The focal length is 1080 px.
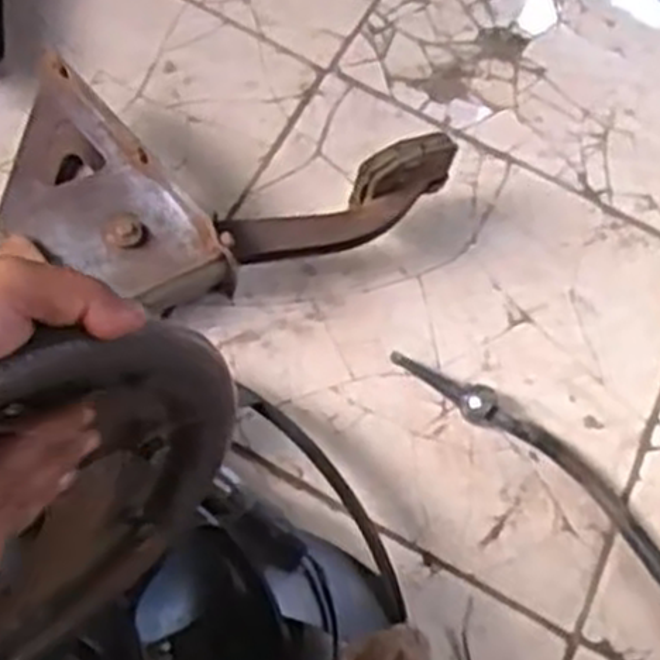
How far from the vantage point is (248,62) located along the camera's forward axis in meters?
1.02

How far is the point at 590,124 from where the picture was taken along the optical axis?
42.93 inches

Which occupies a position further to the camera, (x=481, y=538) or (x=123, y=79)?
(x=123, y=79)

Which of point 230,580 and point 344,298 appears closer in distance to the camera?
point 230,580

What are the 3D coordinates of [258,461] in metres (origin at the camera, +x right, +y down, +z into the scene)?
(-0.056, 0.103, 0.844)

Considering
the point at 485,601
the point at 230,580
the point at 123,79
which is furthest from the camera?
the point at 123,79

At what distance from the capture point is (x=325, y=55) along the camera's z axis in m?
1.05

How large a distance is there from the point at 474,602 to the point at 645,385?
25.2 centimetres

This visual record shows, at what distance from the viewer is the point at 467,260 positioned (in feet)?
3.25

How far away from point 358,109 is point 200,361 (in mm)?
621

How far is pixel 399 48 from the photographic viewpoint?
1.08 m

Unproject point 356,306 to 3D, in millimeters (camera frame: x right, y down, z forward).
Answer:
(20, -20, 932)

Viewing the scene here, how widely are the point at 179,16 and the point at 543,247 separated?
400 millimetres

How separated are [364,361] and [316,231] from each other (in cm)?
11.6

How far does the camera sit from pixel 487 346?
95.3cm

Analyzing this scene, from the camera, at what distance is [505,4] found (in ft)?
3.74

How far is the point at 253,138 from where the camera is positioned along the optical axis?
0.98 metres

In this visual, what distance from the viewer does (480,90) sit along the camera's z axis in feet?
3.56

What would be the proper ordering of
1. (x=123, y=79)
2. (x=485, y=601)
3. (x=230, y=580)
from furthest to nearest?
(x=123, y=79) > (x=485, y=601) > (x=230, y=580)

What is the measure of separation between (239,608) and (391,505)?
7.20 inches

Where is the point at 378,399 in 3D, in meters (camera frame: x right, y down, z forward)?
(0.038, 0.057, 0.898)

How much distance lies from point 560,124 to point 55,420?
78.3cm

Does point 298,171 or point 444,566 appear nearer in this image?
point 444,566
